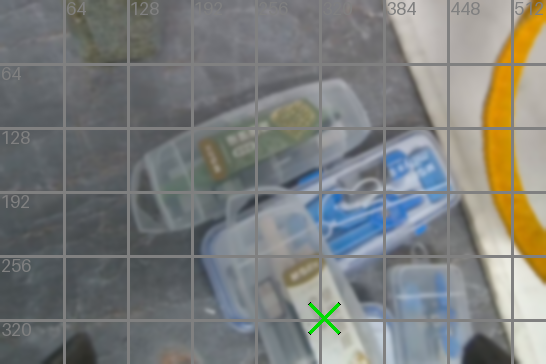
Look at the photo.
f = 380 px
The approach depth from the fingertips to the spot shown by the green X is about 0.054 m.
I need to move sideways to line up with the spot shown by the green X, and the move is 0.019 m right.
